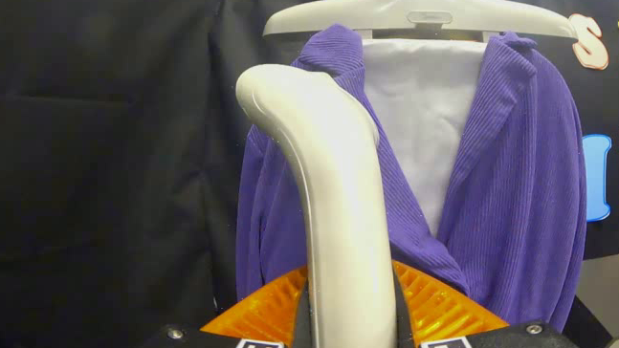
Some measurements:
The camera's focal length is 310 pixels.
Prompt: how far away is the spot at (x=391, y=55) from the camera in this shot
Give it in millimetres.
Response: 284 millimeters

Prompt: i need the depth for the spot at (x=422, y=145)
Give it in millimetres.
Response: 281 millimeters

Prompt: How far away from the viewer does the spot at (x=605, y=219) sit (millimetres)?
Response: 639 millimeters

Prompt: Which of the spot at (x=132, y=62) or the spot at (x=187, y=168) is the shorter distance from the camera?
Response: the spot at (x=132, y=62)

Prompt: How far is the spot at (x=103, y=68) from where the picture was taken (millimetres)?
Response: 574 millimeters

